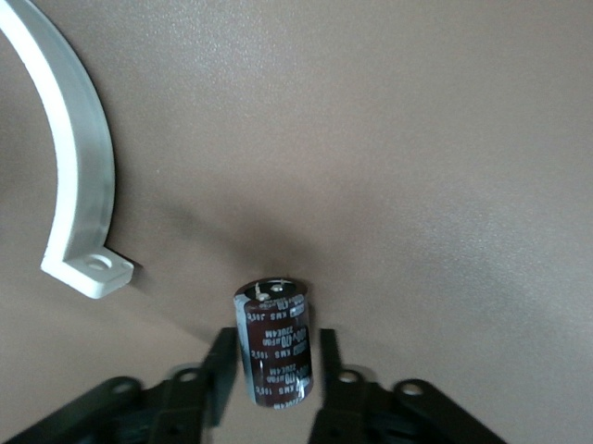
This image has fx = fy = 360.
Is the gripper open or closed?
The gripper is open, with a gap between its two fingers.
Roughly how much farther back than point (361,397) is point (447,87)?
1.3 inches
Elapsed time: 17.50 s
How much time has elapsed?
17.50 s
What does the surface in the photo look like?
It is a plain, smooth, greyish-beige surface.
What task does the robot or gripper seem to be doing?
It seems to be lining up to pick up, or having just put down, a small dark brown cylindrical component.
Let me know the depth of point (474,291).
6.4 inches
